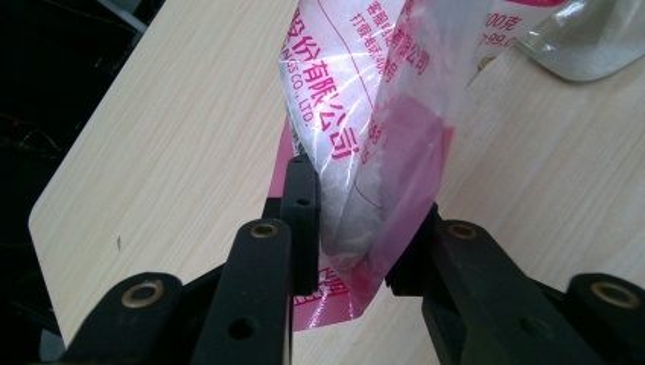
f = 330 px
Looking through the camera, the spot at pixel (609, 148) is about 159 mm away.
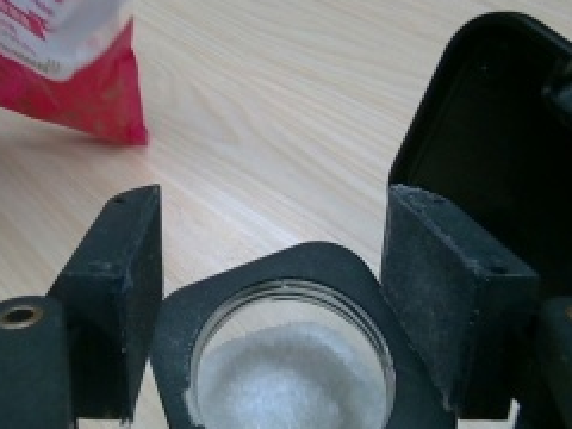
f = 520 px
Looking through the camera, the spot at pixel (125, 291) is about 70 mm away.
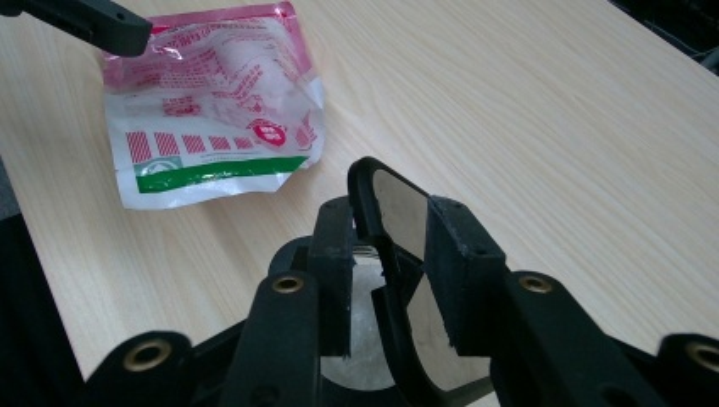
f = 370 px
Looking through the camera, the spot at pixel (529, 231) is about 269 mm away.
